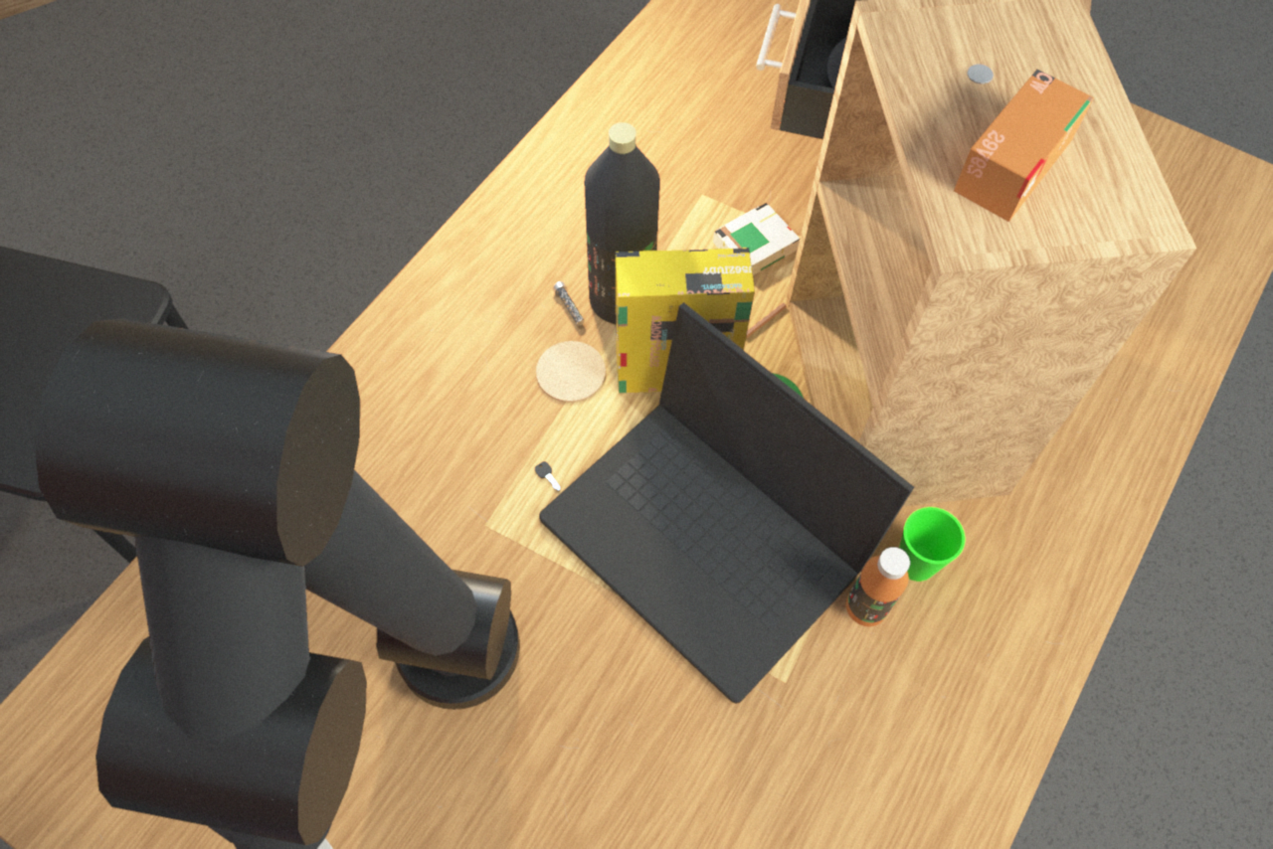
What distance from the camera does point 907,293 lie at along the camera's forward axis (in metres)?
1.159

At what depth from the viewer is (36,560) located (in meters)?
2.202

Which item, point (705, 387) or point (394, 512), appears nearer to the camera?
point (394, 512)

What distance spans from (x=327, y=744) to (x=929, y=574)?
806 millimetres

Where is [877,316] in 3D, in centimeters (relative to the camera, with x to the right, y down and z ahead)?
(25.3, -11.3, 114.5)

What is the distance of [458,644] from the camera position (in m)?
1.077

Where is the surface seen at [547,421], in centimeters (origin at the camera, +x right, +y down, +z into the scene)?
(-11.2, -0.4, 136.8)

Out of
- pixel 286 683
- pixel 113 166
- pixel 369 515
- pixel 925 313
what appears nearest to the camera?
pixel 286 683

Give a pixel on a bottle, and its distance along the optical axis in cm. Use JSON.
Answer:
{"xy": [618, 213], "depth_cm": 123.4}

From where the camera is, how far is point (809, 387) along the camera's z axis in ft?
4.535

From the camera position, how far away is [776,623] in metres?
1.234

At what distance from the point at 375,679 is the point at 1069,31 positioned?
969mm

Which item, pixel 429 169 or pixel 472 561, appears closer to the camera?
pixel 472 561

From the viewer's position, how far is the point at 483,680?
3.863 feet

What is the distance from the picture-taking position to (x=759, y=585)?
1.255 meters

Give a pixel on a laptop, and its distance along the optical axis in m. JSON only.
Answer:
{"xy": [728, 511], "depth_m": 1.299}

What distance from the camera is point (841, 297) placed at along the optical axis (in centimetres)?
144.3

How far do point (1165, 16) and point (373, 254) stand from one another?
2.225 metres

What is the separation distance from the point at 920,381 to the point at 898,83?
0.274 metres
